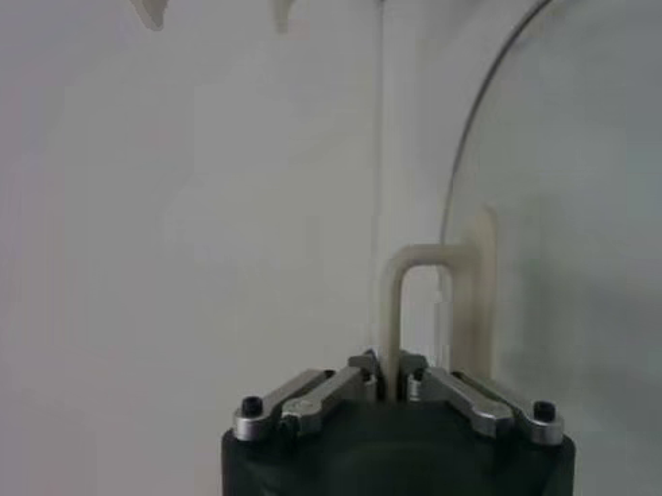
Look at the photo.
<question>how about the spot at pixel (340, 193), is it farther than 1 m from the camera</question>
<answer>No</answer>
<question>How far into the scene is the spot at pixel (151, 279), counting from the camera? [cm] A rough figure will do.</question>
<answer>Somewhere near 55 cm.</answer>
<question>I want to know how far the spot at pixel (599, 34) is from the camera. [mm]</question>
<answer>171 mm.</answer>
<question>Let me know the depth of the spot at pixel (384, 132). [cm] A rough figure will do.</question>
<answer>Looks like 52 cm.</answer>
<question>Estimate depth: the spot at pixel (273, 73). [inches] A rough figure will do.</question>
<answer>Estimated at 22 in.</answer>
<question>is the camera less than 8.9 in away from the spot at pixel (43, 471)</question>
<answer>No</answer>
